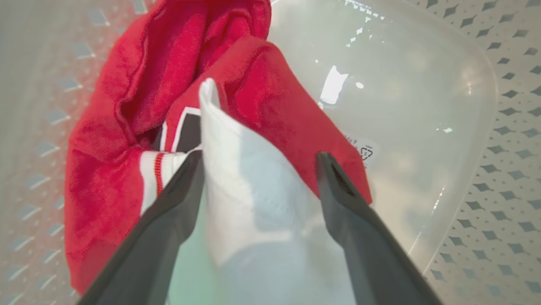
Prompt: the depth at pixel (401, 90)? No need to be exact.
Response: Around 194 mm

Prompt: Would the basket wall at (536, 120) be more than 120 mm from the camera in this shot?
Response: Yes

Prompt: which of pixel (432, 58) and pixel (217, 34) does the camera see from farther away
Response: Pixel (432, 58)

Prompt: What's the camera's distance to pixel (439, 159)? No need to be exact.
Response: Around 200 mm

